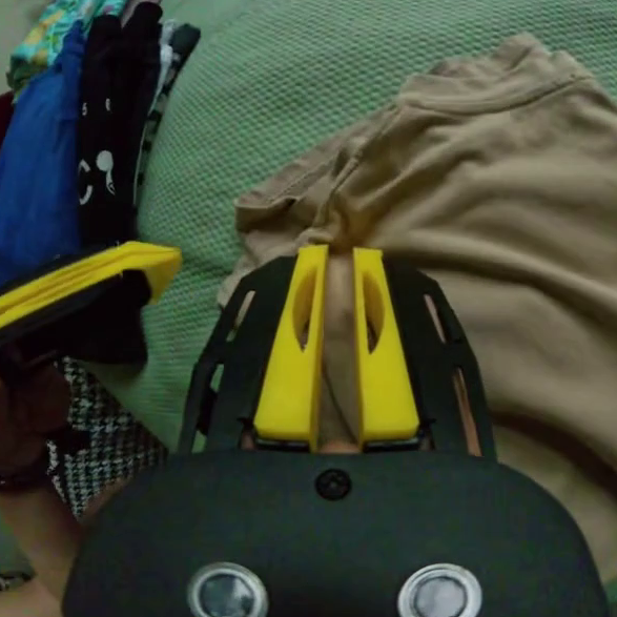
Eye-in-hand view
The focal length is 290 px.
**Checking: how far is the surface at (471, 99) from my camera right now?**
123 mm

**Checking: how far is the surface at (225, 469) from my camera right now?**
54 mm

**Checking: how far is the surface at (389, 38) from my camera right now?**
157 mm

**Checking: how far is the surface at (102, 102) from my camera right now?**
199 mm

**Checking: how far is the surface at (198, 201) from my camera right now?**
244 mm

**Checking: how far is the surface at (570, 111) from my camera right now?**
95 mm

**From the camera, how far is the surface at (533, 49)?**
108 mm

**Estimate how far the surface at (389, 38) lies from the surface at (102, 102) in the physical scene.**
268 mm

